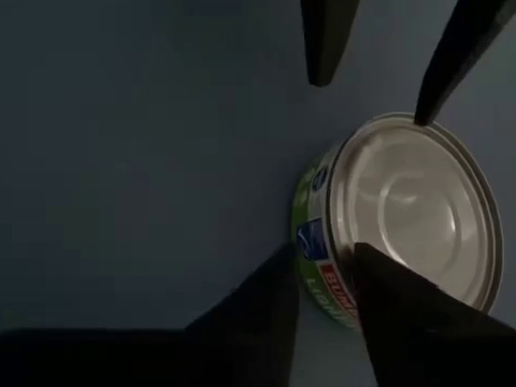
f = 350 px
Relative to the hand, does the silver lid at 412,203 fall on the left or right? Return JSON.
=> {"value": "right"}
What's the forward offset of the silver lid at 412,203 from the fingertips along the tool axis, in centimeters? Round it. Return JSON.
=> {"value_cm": 2}
